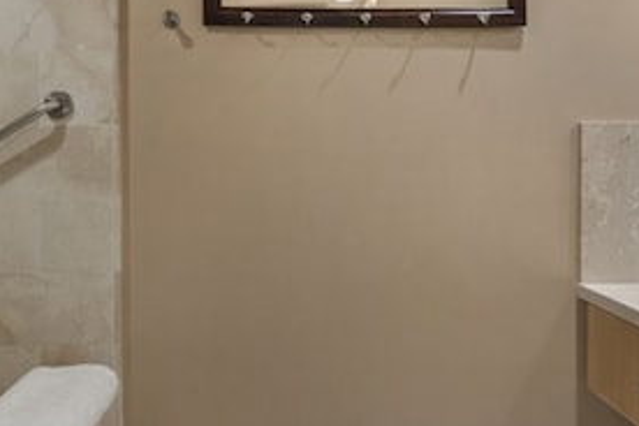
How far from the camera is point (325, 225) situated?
2256 millimetres

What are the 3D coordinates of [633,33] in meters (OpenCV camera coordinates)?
(0.91, -0.53, 2.22)

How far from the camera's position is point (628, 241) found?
2.27m

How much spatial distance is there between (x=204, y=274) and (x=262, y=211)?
0.25 meters

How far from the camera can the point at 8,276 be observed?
2164 millimetres

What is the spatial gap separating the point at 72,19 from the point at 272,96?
60 cm

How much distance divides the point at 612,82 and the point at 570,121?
0.17m

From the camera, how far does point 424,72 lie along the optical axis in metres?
2.21

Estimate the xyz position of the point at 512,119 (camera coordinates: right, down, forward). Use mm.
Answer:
(563, -279, 2238)

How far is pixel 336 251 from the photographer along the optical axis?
2266mm

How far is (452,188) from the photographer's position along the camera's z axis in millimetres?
2260

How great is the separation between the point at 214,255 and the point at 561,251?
102 cm

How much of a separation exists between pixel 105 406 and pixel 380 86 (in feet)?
3.74

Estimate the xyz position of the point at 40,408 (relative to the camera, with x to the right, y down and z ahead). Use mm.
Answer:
(-652, 450, 1818)

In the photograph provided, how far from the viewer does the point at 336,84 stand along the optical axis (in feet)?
7.22

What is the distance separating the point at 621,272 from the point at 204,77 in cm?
133

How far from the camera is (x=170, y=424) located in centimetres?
230

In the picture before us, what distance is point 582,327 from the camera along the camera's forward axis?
232cm
